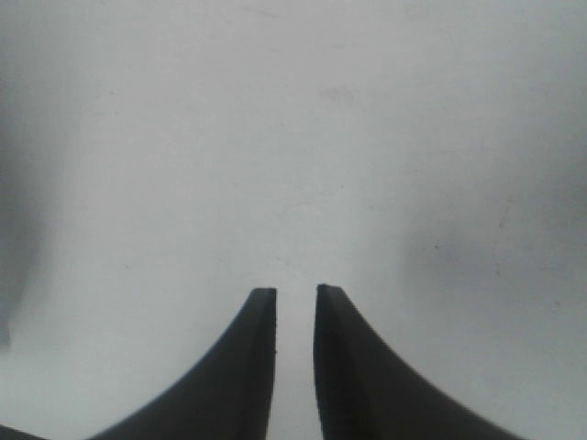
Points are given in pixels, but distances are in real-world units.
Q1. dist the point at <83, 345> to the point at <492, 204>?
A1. About 249 mm

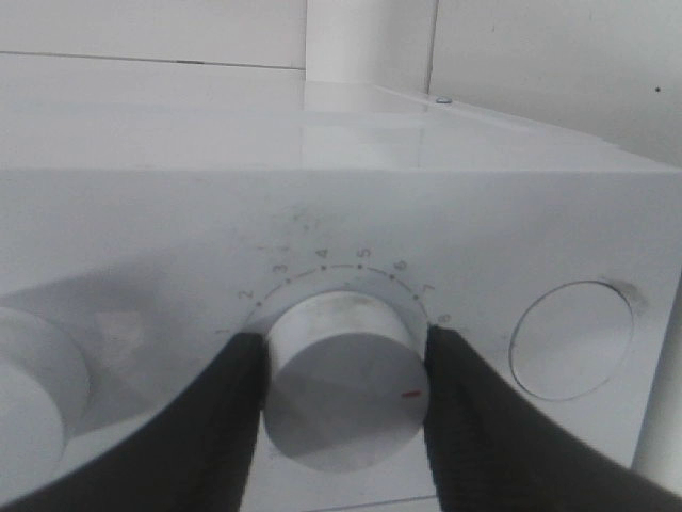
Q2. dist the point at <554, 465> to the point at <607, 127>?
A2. About 166 mm

